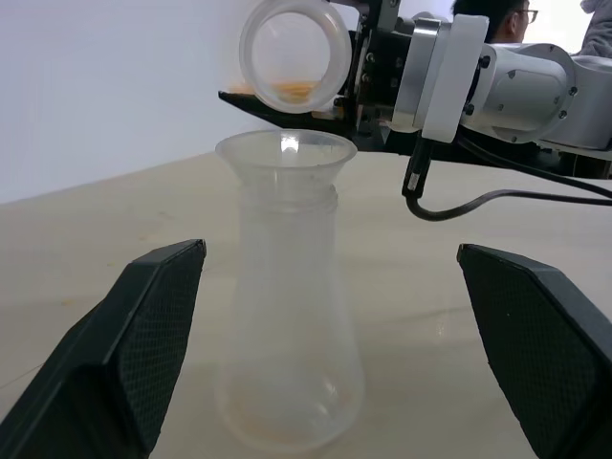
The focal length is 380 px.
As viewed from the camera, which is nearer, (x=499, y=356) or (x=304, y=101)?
(x=499, y=356)

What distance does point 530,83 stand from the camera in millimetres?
206

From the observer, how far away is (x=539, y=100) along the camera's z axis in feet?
0.698

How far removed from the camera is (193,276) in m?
0.092

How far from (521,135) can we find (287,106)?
0.145m

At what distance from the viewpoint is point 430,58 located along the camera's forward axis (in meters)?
0.176

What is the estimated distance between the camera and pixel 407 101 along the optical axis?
18.7 centimetres

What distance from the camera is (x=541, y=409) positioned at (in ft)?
0.221

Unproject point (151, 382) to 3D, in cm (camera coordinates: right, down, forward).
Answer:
(-2.8, 2.7, 6.7)

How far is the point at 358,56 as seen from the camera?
20.1 centimetres

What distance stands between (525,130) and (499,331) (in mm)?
189

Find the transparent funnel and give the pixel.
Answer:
(285,158)

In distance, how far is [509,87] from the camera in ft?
0.666

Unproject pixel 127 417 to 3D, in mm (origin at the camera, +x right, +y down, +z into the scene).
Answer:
(-29, 31, 61)

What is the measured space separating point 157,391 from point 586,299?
8.0cm

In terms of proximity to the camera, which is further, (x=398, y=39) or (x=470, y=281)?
(x=398, y=39)

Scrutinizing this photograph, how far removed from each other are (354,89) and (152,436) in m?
0.188

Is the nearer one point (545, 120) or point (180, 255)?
point (180, 255)

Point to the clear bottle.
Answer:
(288,326)
